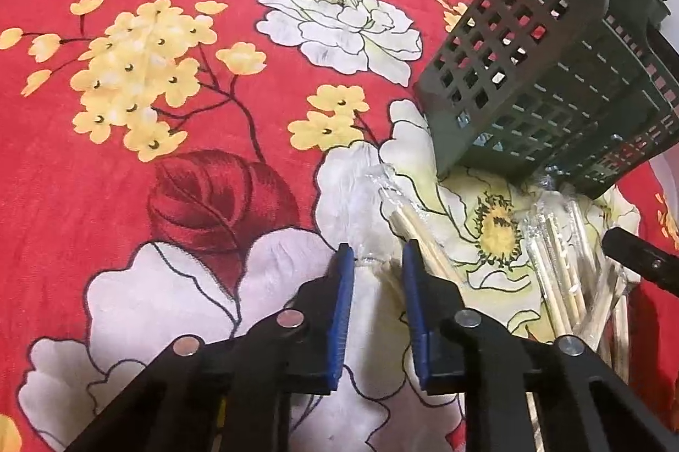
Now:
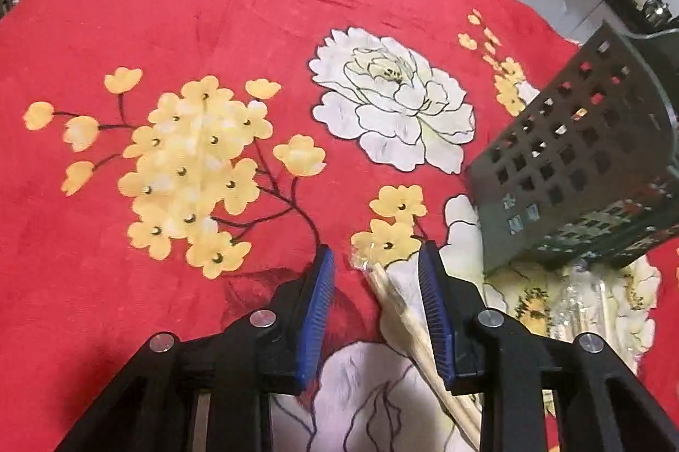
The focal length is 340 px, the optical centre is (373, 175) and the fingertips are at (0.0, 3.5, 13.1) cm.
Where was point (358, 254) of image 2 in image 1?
[294, 138]
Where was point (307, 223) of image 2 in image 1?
[244, 112]
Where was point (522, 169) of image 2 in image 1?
[465, 67]
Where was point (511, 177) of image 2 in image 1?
[455, 77]
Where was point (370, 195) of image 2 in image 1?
[308, 91]
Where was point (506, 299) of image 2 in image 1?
[464, 200]
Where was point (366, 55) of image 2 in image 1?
out of view
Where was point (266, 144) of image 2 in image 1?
[210, 48]
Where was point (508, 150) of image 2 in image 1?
[451, 53]
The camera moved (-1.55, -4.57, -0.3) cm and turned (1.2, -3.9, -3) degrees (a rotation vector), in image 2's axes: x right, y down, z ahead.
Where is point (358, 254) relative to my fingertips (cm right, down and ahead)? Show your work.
Same point in image 1: (294, 138)
Lens distortion: small
Corrected for the turn = (294, 138) rotated by (-1.2, 3.9, 3) degrees = (320, 142)
Disparity in y = 142 − 254 = -112 px
Pixels from centre = 142 − 175 = -33 px
Depth = (focal length × move down − pixels from centre × move ahead) ÷ disparity = (340 × (-4.57) − (-33) × (-0.3)) ÷ (-112) = (-1553.8 − 9.9) ÷ (-112) = -1563.7 ÷ (-112) = 14.0 cm
Right of the camera = (x − centre x) × depth ÷ focal length = (358 − 373) × 14.0 ÷ 340 = -0.6 cm
Down from the camera = (y − centre y) × depth ÷ focal length = (254 − 175) × 14.0 ÷ 340 = 3.3 cm
Offset = (right, down, depth) − fingertips = (-0.6, 3.3, 14.0) − (0.0, 3.5, 13.1) = (-0.6, -0.2, 0.9) cm
Between the fingers? maybe
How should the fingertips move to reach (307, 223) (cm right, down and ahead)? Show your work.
Same point in image 1: (244, 112)
Lens distortion: small
Corrected for the turn = (244, 112) rotated by (-1.2, 3.9, 3) degrees = (273, 115)
Disparity in y = 115 − 223 = -108 px
Pixels from centre = 115 − 175 = -60 px
Depth = (focal length × move down − pixels from centre × move ahead) ÷ disparity = (340 × (-4.57) − (-60) × (-0.3)) ÷ (-108) = (-1553.8 − 18) ÷ (-108) = -1571.8 ÷ (-108) = 14.6 cm
Right of the camera = (x − centre x) × depth ÷ focal length = (307 − 373) × 14.6 ÷ 340 = -2.8 cm
Down from the camera = (y − centre y) × depth ÷ focal length = (223 − 175) × 14.6 ÷ 340 = 2.1 cm
Offset = (right, down, depth) − fingertips = (-2.8, 2.1, 14.6) − (0.0, 3.5, 13.1) = (-2.8, -1.4, 1.5) cm
Between the fingers? no
